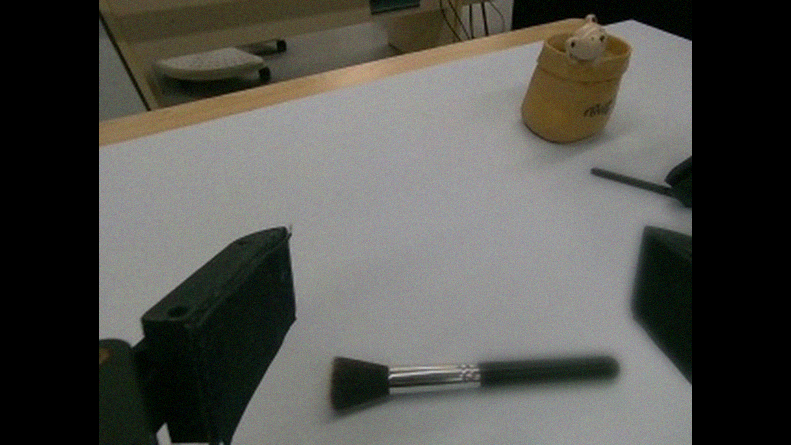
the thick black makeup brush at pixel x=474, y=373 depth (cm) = 20.0
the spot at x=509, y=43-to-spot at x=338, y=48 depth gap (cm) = 150.0
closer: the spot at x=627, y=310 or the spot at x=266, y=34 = spot at x=627, y=310
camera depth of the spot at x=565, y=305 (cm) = 23.7
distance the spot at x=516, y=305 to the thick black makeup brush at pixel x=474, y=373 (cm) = 5.8
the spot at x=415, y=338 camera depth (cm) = 22.6
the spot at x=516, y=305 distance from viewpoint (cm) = 23.9
